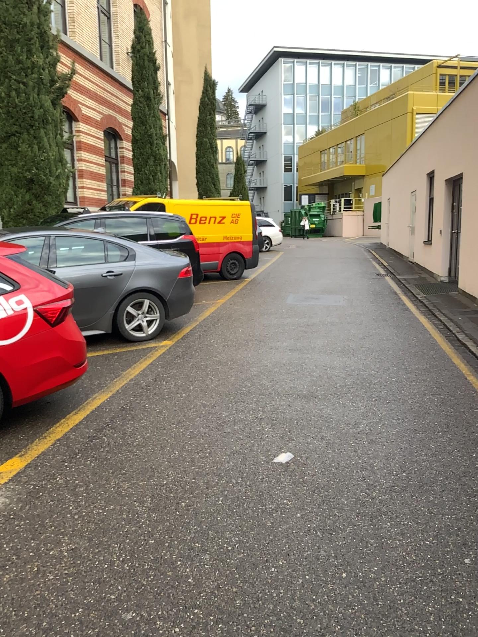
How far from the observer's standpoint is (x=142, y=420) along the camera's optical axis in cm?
404

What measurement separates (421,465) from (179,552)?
166 centimetres

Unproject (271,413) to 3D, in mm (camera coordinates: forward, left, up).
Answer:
(4199, -264, -803)

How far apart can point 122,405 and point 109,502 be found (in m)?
1.50

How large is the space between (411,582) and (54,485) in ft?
6.49

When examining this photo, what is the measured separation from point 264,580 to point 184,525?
556 mm

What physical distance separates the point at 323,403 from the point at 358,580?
2137 mm

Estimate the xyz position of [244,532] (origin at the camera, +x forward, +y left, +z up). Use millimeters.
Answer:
(2625, -30, -1092)

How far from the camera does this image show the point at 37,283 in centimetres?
385

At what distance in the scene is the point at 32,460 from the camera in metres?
3.36

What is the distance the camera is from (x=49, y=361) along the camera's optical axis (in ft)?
12.5

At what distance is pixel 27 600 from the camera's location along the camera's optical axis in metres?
2.18

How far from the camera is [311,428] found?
3906 millimetres

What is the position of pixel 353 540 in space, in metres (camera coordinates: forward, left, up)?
(2.57, -0.56, -1.11)

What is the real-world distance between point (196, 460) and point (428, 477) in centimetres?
142

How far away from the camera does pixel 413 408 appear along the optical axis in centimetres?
423

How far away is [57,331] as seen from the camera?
153 inches

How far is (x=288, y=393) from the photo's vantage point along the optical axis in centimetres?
462
